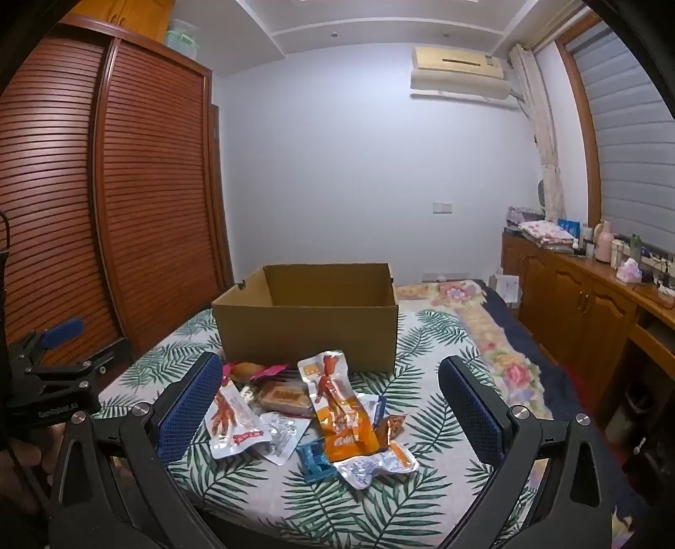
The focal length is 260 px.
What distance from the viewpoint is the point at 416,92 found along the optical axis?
169.9cm

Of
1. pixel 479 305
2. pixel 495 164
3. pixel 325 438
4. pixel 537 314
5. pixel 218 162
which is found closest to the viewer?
pixel 325 438

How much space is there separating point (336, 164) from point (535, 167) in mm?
1878

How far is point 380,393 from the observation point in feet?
1.180

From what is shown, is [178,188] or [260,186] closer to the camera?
[178,188]

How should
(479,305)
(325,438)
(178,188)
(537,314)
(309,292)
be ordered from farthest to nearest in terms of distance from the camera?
(537,314) > (479,305) > (178,188) > (309,292) > (325,438)

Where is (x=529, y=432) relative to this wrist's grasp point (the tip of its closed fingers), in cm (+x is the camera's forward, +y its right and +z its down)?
(-7.9, 5.9, 0.9)

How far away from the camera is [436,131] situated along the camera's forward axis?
178.4 centimetres

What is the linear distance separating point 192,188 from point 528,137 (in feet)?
8.834

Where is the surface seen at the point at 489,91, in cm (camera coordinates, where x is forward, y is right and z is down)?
(144.5, 135.4, -160.5)

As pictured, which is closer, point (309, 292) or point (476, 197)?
point (309, 292)

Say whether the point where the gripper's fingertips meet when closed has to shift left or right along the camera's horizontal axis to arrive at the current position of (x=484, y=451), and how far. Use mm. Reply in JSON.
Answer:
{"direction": "right", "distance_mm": 52}

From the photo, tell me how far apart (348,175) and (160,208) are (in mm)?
1544

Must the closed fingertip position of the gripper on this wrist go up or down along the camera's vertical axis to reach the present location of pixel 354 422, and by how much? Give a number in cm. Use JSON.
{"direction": "down", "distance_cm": 13.4}

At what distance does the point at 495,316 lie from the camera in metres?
1.041

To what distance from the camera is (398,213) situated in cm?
207.6

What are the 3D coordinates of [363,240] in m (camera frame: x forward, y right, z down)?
(2.206, 0.291, -0.342)

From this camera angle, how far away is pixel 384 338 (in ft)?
1.258

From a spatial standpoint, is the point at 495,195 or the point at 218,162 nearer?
the point at 495,195

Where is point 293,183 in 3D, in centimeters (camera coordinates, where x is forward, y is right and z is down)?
(215.1, -32.1, -84.7)

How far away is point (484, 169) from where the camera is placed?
179.8cm

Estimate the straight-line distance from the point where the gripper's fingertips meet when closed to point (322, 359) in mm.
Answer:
256

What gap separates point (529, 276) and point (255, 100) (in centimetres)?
277.0

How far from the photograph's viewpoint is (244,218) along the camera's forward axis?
2.327m

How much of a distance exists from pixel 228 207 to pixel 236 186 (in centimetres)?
22.4

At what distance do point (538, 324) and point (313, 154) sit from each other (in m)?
2.211

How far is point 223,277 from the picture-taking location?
56.31 inches
